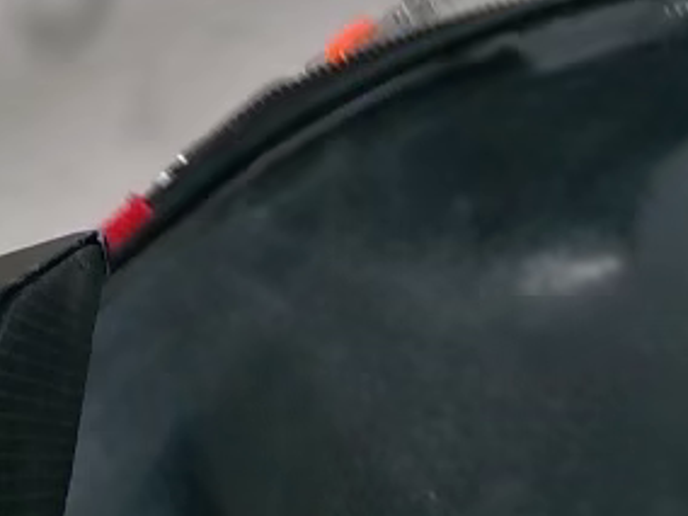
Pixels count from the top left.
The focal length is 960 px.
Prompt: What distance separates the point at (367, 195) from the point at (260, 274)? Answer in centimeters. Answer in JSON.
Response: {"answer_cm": 1.9}

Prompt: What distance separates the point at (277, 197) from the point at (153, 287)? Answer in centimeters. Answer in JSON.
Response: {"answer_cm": 2.2}

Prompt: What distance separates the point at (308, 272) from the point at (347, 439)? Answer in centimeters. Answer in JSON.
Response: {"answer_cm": 2.5}

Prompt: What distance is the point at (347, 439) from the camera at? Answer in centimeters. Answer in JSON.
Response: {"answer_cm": 11.4}

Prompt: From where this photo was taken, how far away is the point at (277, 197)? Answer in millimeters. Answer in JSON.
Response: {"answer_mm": 135}

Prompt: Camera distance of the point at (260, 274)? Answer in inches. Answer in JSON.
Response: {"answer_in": 5.1}

